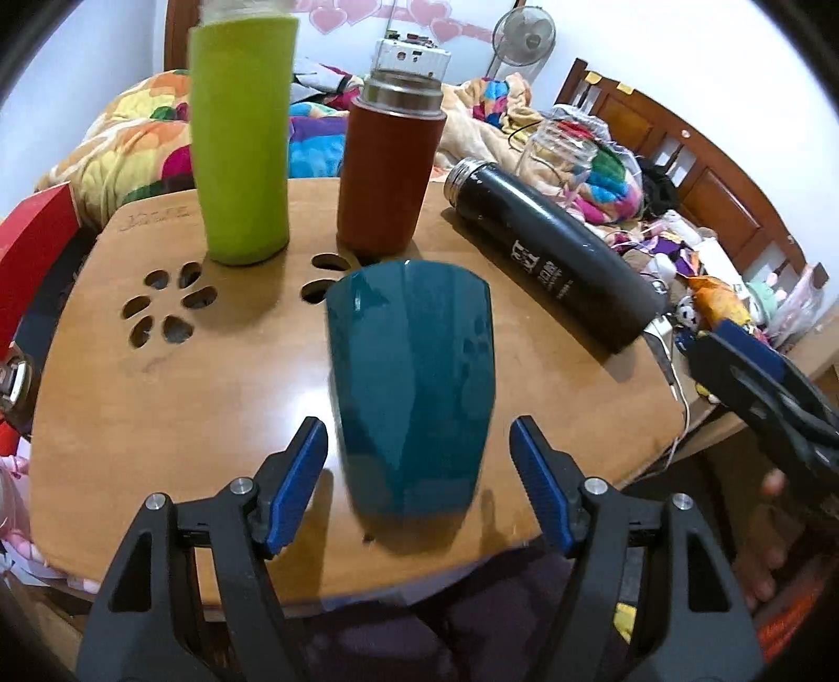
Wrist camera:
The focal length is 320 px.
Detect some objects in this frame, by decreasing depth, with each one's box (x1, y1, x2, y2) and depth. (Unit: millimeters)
- colorful blanket: [437, 73, 643, 225], 790 mm
- clear plastic bag: [546, 104, 643, 187], 660 mm
- clear plastic jar: [516, 119, 598, 207], 246 mm
- black bottle: [444, 158, 666, 353], 207 mm
- red thermos bottle: [337, 70, 446, 258], 150 mm

